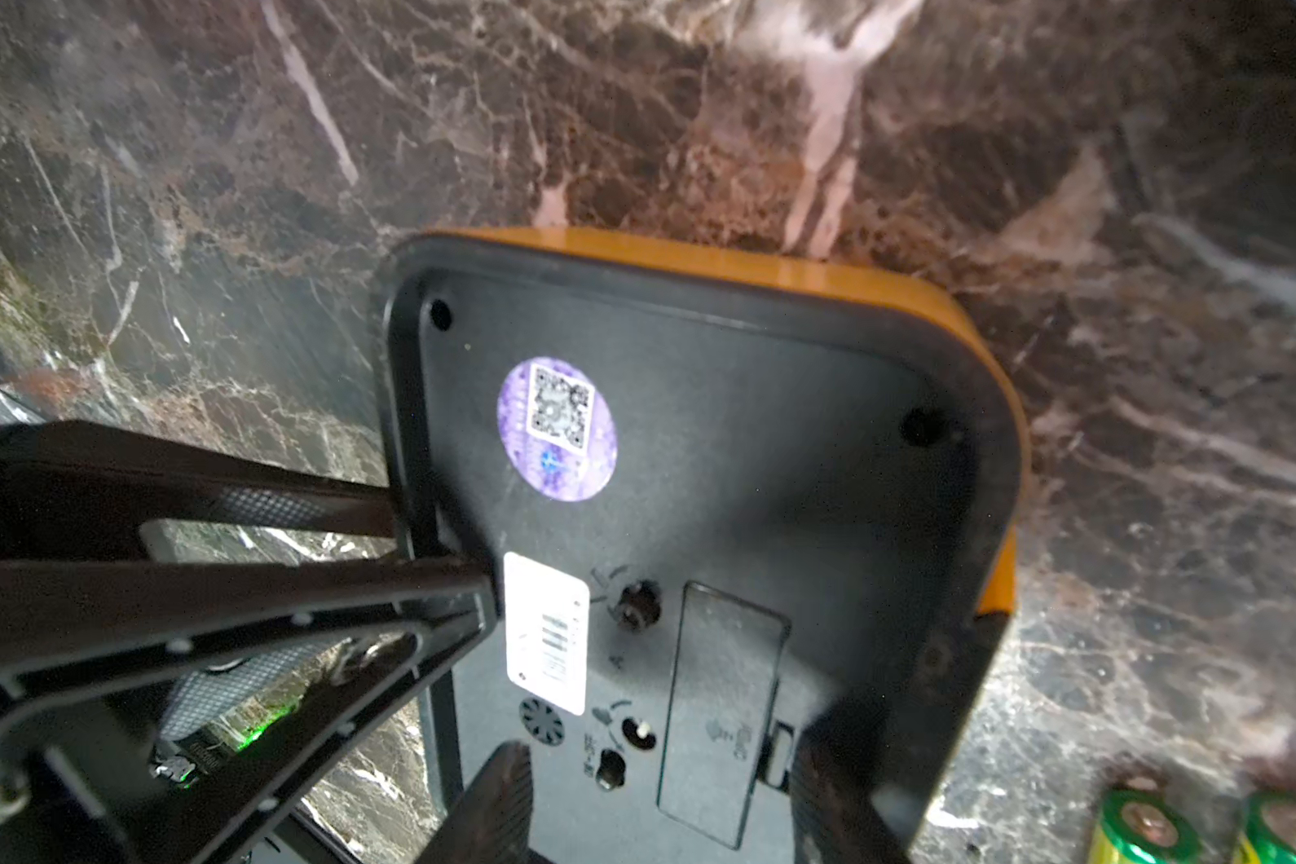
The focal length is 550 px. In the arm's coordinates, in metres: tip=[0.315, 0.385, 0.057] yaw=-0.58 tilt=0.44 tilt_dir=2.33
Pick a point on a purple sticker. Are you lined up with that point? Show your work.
Purple sticker: at (552, 410)
Spot straight below the gripper: (679, 727)
Gap right in the picture ≈ -0.022 m
Gap up in the picture ≈ 0.056 m
Picture right, in the arm's axes = (cos(yaw), sin(yaw)) = (cos(-0.58), sin(-0.58)) = (0.836, -0.548)
Picture up, in the arm's axes = (-sin(yaw), cos(yaw)) = (0.548, 0.836)
Move = gap right · picture right + gap up · picture up = -0.022 · (0.836, -0.548) + 0.056 · (0.548, 0.836) = (0.012, 0.059) m
Goal = tip + move = (0.315, 0.385) + (0.012, 0.059) = (0.327, 0.444) m
Distance to move = √(0.012² + 0.059²) = 0.060 m
Lined up (within 0.02 m)? 0.060 ≥ 0.02, so no
